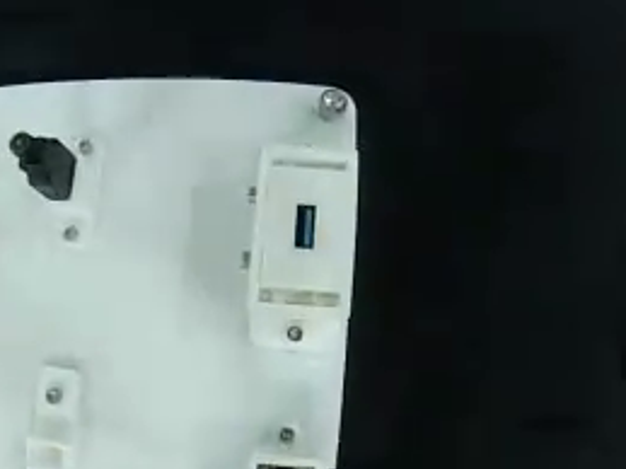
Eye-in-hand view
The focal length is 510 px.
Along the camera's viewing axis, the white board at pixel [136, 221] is 16.4 cm out.
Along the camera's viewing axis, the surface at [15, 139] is 12.0 cm out.
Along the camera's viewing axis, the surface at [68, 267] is 15.9 cm out.
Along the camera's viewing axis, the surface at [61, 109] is 17.2 cm out.
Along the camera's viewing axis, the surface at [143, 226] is 16.4 cm out.
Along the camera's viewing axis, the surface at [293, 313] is 14.2 cm out.
